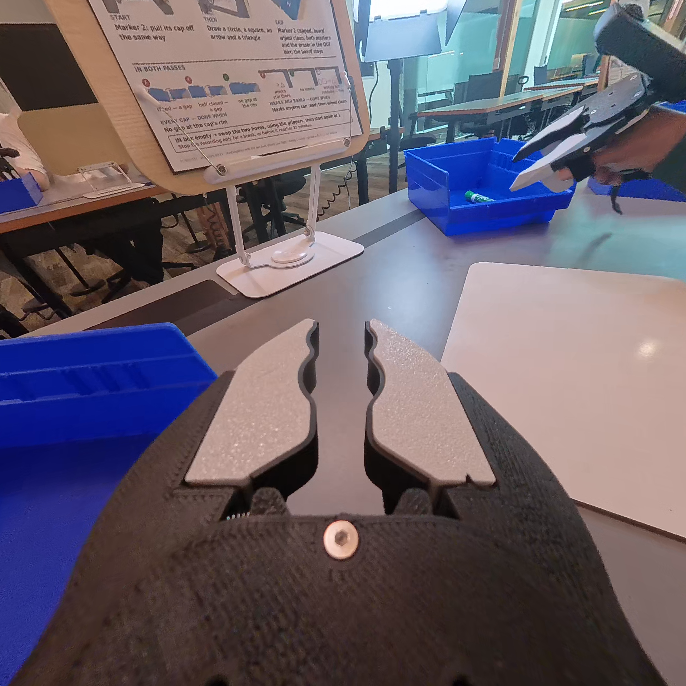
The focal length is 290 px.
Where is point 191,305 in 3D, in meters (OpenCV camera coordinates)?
(-0.221, -0.054, 0.420)

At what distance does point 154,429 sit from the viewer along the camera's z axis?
0.249m

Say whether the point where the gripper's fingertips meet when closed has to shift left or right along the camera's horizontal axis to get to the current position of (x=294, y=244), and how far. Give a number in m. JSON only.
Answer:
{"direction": "left", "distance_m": 0.090}

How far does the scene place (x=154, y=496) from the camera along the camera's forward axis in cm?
6.0

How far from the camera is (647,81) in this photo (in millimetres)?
312

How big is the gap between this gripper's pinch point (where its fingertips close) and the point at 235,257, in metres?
0.479

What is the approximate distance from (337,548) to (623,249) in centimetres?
55.9

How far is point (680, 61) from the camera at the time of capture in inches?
11.32

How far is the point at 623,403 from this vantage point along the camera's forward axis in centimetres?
22.3

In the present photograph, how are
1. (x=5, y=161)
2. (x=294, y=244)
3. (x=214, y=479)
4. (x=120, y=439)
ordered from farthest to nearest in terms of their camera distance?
(x=5, y=161)
(x=294, y=244)
(x=120, y=439)
(x=214, y=479)

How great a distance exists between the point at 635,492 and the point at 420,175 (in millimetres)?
590

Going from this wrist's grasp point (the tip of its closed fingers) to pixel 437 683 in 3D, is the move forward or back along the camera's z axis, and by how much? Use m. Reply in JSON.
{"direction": "back", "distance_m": 0.108}

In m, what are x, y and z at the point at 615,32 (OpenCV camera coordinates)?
(0.272, -0.309, 0.287)

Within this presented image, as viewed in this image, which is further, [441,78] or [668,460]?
[441,78]

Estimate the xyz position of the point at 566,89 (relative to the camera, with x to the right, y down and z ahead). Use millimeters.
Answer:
(2493, -2833, 3216)

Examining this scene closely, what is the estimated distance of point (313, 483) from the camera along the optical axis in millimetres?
204

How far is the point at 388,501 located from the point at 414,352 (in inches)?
5.10

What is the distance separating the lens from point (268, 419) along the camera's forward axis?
77 millimetres

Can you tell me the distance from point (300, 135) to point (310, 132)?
1.8 cm

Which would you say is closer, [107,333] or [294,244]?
[107,333]

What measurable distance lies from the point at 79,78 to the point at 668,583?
1866 mm

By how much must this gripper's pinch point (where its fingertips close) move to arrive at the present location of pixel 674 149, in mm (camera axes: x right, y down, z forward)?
(381, -214, 186)

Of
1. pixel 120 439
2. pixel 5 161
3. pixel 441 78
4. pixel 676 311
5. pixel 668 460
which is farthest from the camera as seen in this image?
pixel 441 78

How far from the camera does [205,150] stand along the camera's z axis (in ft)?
1.057

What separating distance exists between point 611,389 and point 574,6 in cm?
790.7

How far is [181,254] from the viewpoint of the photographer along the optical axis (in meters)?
2.685
